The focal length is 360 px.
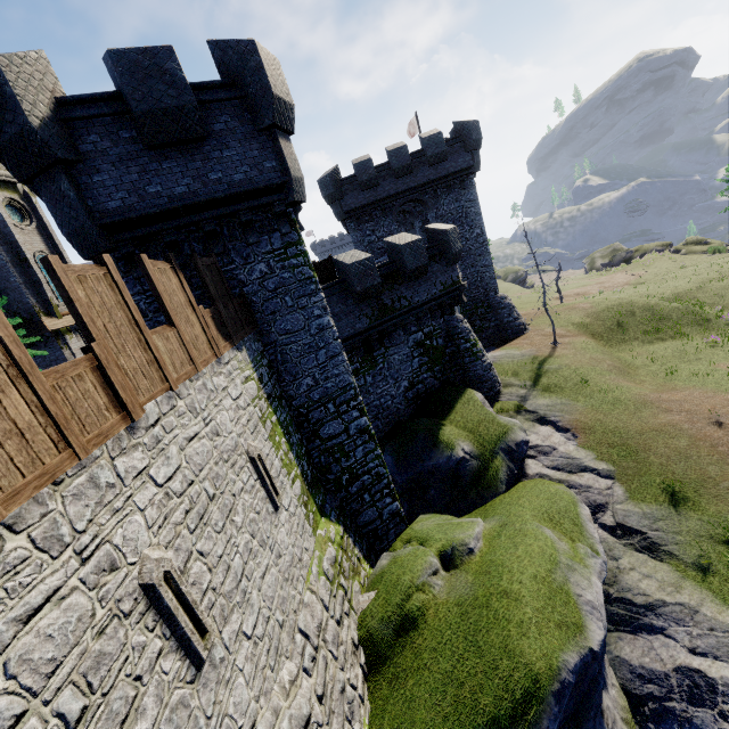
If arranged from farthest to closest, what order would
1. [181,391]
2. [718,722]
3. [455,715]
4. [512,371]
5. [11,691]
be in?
1. [512,371]
2. [718,722]
3. [455,715]
4. [181,391]
5. [11,691]

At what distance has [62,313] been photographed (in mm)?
27750

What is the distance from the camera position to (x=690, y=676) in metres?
8.73

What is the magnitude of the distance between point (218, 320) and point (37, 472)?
524cm

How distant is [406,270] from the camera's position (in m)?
17.8

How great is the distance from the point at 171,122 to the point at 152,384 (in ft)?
21.8

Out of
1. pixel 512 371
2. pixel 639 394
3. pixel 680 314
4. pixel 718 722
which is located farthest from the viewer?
pixel 680 314

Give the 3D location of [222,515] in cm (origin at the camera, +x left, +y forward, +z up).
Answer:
(239, 615, -255)

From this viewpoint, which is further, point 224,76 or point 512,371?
point 512,371

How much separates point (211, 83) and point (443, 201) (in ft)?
69.3

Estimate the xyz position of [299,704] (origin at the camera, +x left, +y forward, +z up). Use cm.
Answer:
(111, 616, -574)

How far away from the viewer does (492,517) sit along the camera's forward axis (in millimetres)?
13172

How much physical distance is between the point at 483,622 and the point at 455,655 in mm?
951

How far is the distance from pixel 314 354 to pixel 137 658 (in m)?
8.45

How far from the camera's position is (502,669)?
734 centimetres

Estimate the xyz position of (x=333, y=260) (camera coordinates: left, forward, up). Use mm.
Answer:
(1470, 17109, 4892)

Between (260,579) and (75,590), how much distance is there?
12.2 feet

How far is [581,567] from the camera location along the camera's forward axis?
9828mm

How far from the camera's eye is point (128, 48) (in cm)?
774

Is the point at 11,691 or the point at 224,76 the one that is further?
the point at 224,76

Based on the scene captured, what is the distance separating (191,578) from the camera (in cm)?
501

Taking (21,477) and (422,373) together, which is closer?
(21,477)

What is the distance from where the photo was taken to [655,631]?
9.87 meters
